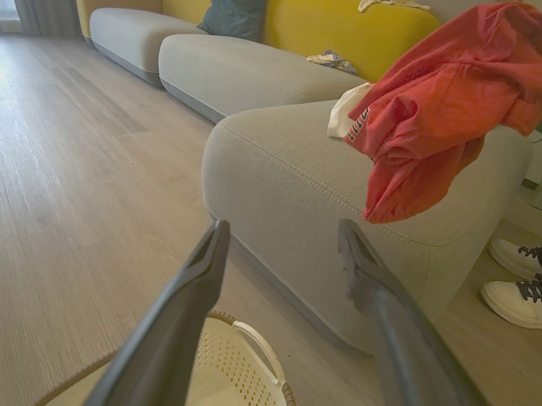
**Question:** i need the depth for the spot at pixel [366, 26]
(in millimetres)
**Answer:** 1229

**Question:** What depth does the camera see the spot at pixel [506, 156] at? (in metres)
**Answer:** 0.636

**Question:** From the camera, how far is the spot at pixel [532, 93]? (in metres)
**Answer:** 0.155

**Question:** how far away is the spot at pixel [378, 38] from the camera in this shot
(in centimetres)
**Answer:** 120.3

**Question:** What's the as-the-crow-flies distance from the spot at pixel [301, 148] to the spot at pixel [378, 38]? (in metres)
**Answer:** 1.056

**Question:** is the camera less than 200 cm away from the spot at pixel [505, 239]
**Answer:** yep

